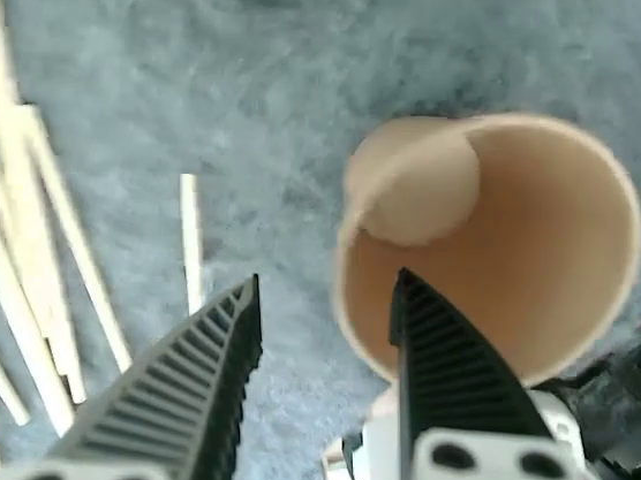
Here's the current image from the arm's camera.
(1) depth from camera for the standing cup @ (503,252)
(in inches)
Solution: Roughly 7.3 in
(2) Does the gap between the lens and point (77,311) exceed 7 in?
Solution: Yes
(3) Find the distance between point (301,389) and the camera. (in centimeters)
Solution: Roughly 24.3 cm
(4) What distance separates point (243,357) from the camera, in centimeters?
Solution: Roughly 11.3 cm
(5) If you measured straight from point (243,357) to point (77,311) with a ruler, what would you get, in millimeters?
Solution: Roughly 152 mm
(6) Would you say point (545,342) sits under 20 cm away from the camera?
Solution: Yes
